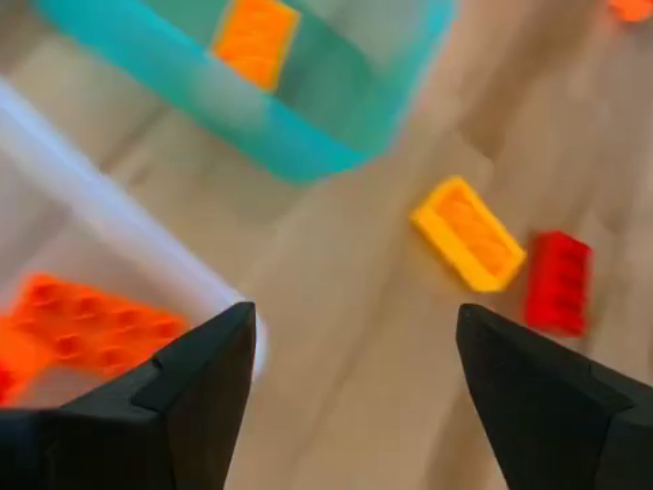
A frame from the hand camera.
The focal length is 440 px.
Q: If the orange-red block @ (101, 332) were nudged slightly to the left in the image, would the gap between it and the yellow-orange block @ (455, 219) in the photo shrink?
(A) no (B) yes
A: A
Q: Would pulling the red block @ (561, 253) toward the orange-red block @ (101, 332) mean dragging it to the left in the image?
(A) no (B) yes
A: B
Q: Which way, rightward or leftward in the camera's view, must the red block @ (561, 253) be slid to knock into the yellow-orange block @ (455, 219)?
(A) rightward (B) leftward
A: B
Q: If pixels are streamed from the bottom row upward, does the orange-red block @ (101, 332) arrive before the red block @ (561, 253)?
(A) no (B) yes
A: B
